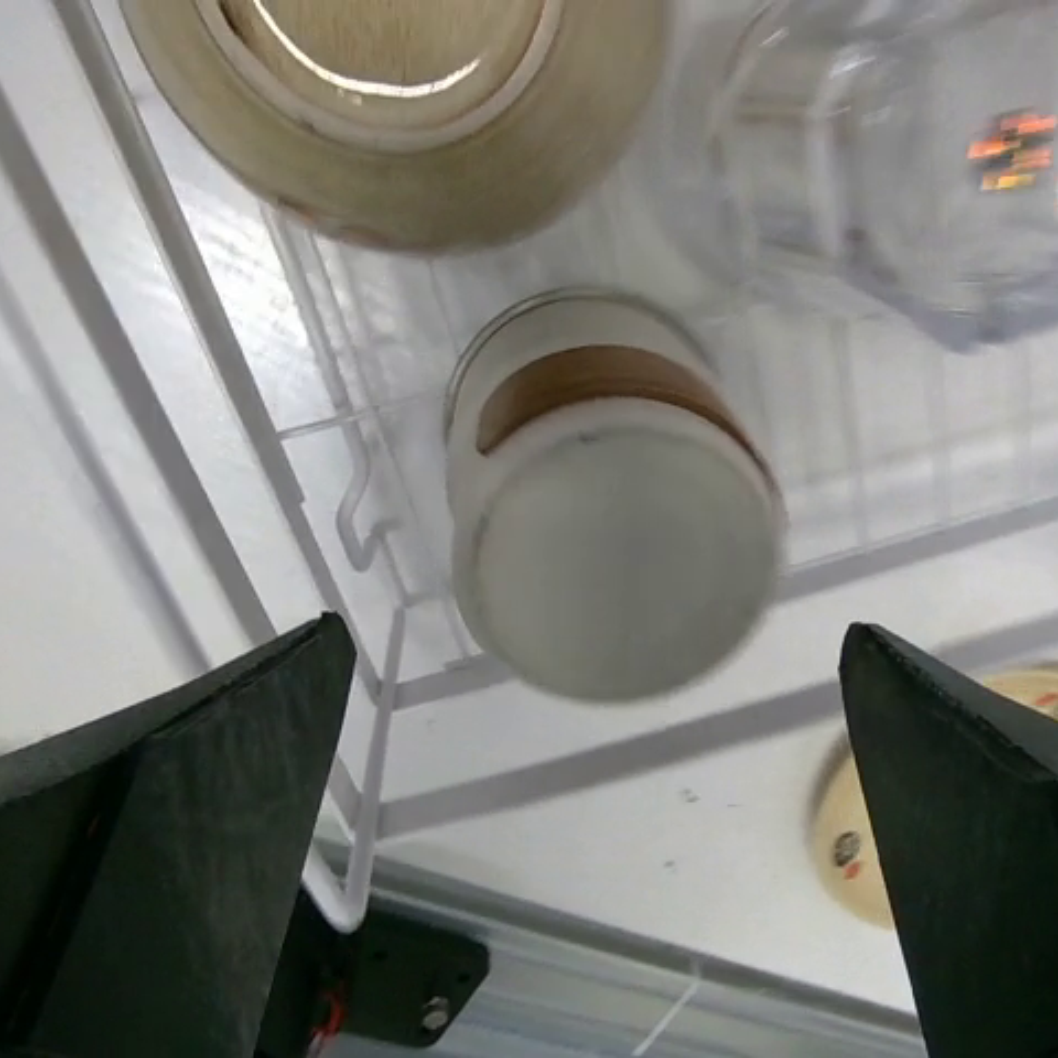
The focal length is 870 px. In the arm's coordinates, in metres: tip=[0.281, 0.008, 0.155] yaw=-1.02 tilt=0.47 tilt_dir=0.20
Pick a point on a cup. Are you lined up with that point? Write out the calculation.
Cup: at (613, 497)
Going straight down, the gripper lands at: (582, 591)
Offset right in the image ≈ 0.006 m
Offset up in the image ≈ 0.019 m
Image right, in the arm's axes = (cos(yaw), sin(yaw)) = (cos(-1.02), sin(-1.02)) = (0.523, -0.852)
Image up, in the arm's axes = (-sin(yaw), cos(yaw)) = (0.852, 0.523)
Move = offset right * image right + offset up * image up = 0.006 * (0.523, -0.852) + 0.019 * (0.852, 0.523) = (0.019, 0.005) m
Target = tip + move = (0.281, 0.008) + (0.019, 0.005) = (0.300, 0.013) m
Length of the move = sqrt(0.019^2 + 0.005^2) = 0.01965 m
Lined up (within 0.02 m)? 0.01965 < 0.02, so yes
